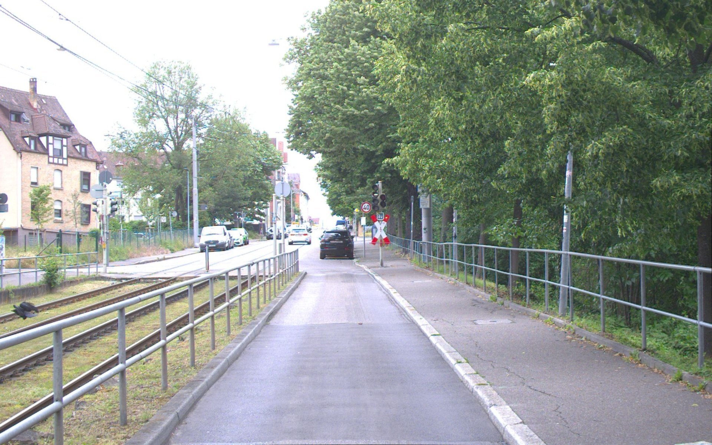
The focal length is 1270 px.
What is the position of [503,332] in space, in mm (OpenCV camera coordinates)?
(1976, 1490, 16719)

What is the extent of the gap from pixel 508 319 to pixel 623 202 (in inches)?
215

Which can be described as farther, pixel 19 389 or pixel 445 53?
pixel 19 389

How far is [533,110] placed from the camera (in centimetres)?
1397

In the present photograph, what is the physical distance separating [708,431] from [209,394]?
4322 millimetres

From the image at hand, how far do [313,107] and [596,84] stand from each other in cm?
4695

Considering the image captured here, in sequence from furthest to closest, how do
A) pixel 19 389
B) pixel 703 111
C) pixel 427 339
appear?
pixel 19 389
pixel 427 339
pixel 703 111

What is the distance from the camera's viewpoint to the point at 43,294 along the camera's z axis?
39403mm

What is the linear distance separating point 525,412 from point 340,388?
8.41 feet

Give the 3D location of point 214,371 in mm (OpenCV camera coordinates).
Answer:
(-1382, 1512, 12582)

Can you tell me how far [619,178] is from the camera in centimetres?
1219

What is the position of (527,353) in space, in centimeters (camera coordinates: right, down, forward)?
(190, 148, 1392)

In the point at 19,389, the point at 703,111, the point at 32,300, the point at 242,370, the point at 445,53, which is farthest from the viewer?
the point at 32,300

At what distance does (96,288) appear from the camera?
44155 millimetres

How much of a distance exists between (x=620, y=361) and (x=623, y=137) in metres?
2.52

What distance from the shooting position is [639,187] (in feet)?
40.3

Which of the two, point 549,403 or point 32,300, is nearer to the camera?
point 549,403

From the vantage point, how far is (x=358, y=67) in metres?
42.5

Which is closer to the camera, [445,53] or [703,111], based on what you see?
[703,111]

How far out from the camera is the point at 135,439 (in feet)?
28.2

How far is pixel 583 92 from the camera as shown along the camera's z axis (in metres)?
11.8

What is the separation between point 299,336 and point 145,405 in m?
7.90

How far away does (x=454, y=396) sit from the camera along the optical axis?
11.3m
